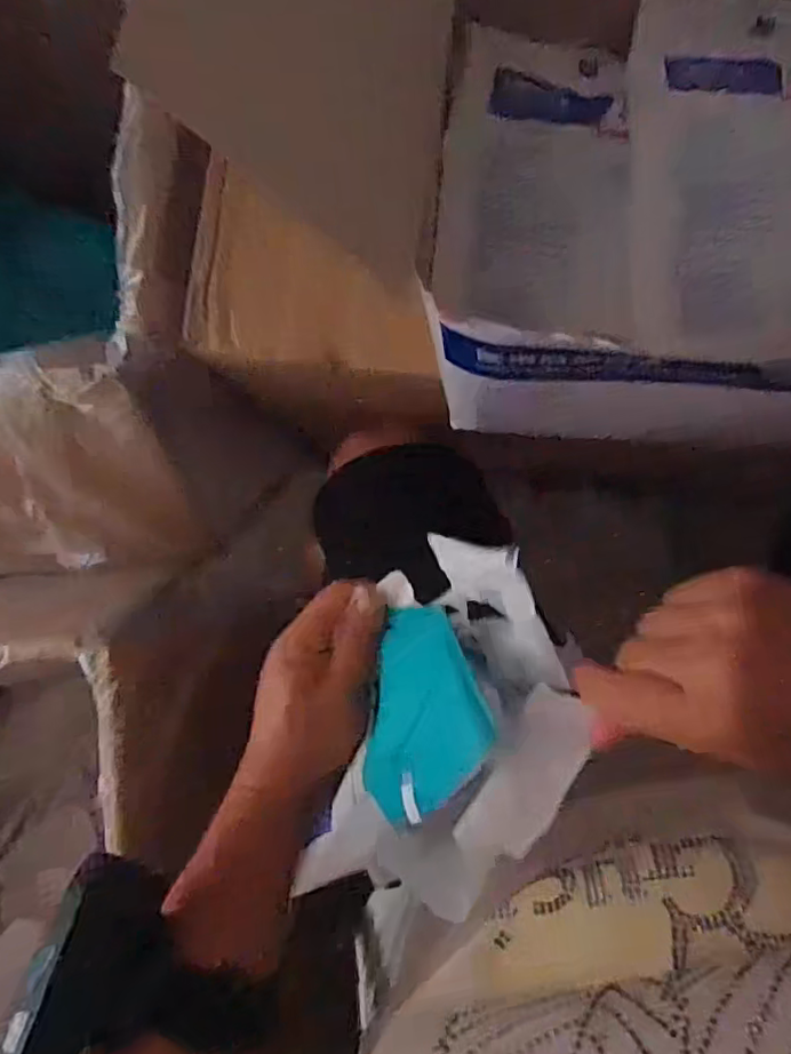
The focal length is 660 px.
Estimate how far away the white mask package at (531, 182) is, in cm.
32.1
